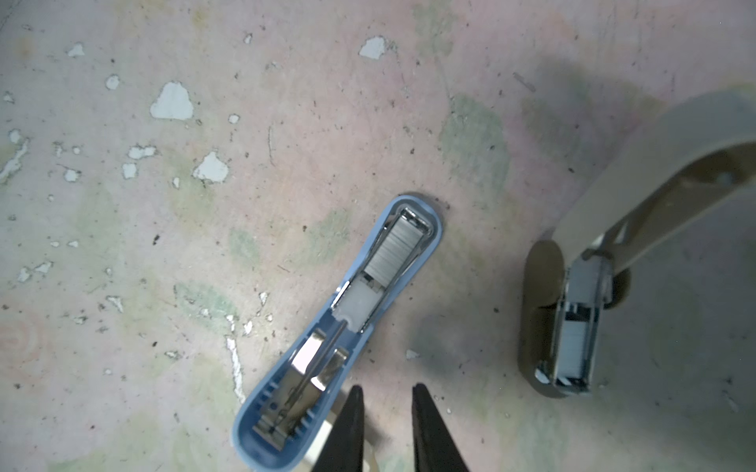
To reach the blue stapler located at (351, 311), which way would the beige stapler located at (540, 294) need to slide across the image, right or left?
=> left
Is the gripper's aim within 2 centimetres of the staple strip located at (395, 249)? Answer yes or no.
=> no
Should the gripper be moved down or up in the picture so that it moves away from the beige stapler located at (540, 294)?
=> down
